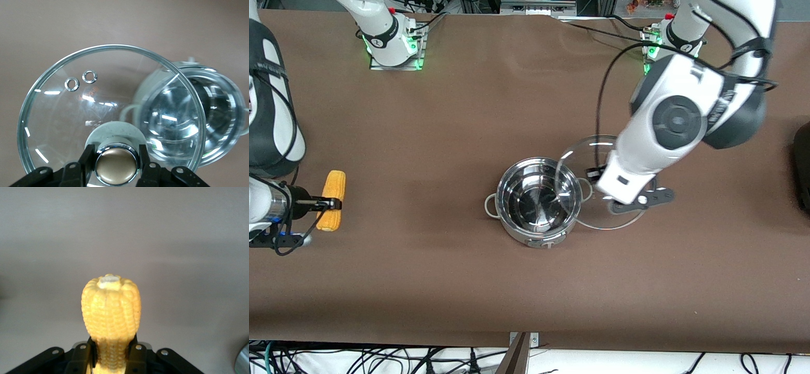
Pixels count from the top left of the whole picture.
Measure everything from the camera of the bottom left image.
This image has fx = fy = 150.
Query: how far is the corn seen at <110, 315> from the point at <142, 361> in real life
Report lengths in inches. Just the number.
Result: 1.4
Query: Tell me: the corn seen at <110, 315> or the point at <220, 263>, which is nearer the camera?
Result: corn seen at <110, 315>
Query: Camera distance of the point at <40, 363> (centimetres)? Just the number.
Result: 9.7
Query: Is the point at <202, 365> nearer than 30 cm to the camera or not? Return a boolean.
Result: false
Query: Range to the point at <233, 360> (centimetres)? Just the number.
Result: 42.7
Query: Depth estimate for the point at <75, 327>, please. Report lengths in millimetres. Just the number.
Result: 427
